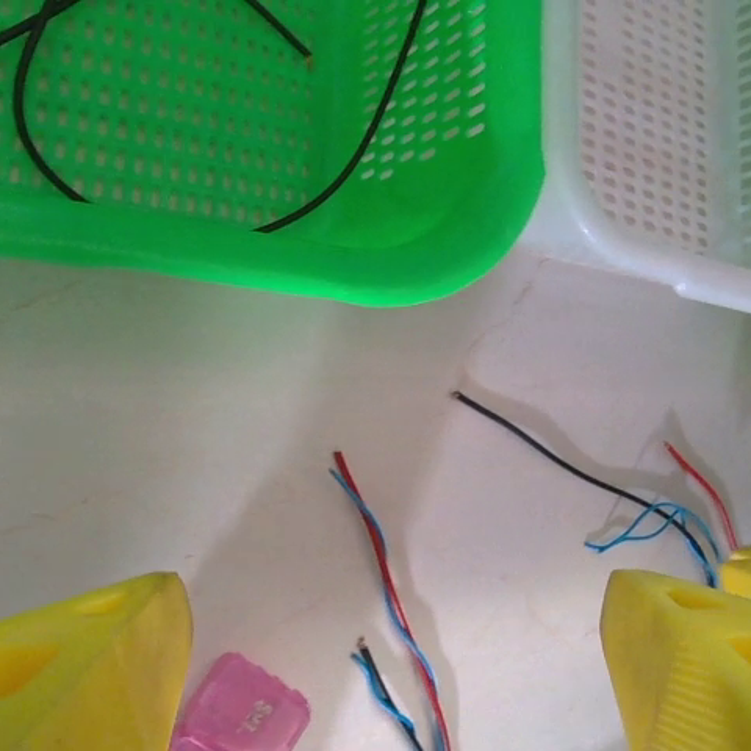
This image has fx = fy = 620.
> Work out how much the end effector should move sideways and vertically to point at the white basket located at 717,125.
8 in right, then 2 in up
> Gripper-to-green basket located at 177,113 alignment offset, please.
3 in left, then 2 in up
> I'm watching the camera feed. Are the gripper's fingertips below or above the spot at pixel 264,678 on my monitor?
above
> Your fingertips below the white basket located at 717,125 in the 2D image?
yes
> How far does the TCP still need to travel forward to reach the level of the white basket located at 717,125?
14 in
